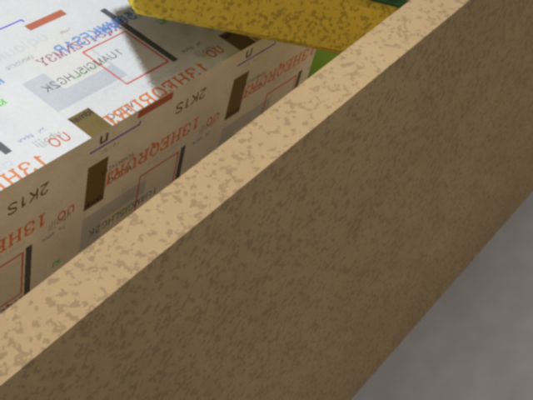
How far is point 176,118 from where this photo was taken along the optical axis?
0.283 meters

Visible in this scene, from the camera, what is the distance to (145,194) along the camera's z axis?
0.970 feet

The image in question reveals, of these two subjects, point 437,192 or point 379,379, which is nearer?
point 437,192

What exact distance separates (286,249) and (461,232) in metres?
0.155

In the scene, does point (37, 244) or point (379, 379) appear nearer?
point (37, 244)

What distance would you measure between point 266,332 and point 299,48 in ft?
0.424

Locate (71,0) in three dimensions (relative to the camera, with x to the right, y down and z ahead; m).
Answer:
(-0.061, -0.062, 0.290)

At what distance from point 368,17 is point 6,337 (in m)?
0.174

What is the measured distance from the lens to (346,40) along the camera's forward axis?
0.288 metres

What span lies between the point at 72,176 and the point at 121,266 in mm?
99

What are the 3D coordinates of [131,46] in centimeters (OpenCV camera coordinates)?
(-4.1, -4.6, 28.0)

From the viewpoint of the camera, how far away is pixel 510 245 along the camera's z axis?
40.2 cm

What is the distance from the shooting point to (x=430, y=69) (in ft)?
0.748

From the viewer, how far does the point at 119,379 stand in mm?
175

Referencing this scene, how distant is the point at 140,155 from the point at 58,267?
1.63 inches

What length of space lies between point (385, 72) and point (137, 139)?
0.092m

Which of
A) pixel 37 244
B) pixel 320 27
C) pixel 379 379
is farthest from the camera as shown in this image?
pixel 379 379

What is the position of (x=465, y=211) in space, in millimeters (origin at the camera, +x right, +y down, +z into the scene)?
(72, 4, 337)

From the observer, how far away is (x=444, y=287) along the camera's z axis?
37.6 cm

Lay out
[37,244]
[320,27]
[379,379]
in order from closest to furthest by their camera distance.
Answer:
[37,244] < [320,27] < [379,379]

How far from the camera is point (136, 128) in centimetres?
26.6

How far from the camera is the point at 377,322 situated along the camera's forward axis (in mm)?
315
